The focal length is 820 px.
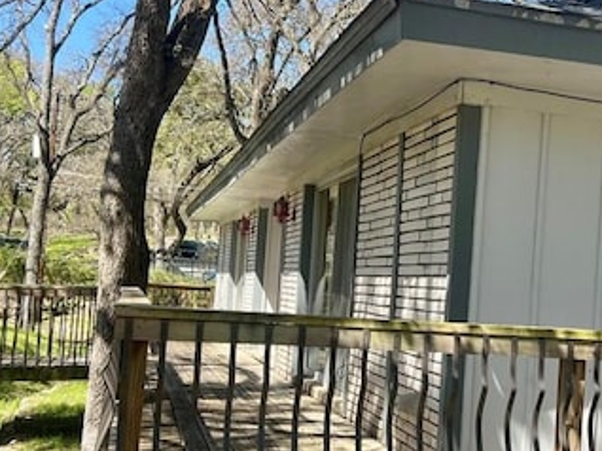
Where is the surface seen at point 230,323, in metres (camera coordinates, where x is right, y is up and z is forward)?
(-0.25, -0.35, 3.02)

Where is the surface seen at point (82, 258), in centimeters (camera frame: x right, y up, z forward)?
(-813, -127, 3219)

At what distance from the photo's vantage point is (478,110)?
448 cm

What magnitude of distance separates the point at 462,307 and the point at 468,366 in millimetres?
344

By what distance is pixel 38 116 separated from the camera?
20.7 m

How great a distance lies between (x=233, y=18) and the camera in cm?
2031

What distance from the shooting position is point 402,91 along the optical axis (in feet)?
16.6

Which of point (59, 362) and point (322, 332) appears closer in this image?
point (322, 332)

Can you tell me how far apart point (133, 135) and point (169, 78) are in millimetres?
526

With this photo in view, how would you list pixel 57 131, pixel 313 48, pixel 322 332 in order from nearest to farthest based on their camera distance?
pixel 322 332 → pixel 313 48 → pixel 57 131

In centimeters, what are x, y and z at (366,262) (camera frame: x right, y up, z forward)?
(53, -30, 665)

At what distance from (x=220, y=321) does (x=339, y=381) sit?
14.6 feet

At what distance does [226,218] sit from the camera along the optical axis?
59.2ft

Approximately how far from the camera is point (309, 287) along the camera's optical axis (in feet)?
29.5

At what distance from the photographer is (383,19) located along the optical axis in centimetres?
368

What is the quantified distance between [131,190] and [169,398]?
2038 millimetres

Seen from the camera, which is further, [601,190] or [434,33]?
[601,190]

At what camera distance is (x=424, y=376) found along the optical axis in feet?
11.0

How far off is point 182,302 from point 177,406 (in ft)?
34.8

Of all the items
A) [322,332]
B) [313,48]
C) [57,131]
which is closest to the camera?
[322,332]

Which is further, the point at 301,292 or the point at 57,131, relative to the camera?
the point at 57,131

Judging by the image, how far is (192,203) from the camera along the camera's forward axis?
51.3 feet

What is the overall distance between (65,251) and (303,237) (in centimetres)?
3142
